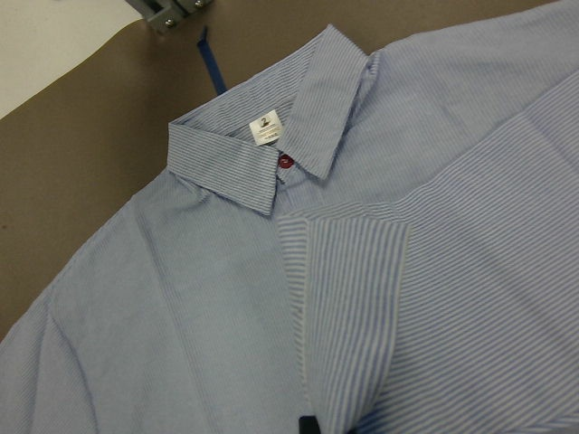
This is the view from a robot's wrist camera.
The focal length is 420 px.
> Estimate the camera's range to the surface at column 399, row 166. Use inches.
12.3
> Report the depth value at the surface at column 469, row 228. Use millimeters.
290
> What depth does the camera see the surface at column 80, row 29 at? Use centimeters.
43.8
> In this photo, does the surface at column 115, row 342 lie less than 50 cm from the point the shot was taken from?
yes
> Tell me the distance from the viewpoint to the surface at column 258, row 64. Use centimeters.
36.2
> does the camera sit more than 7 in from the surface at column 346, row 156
yes
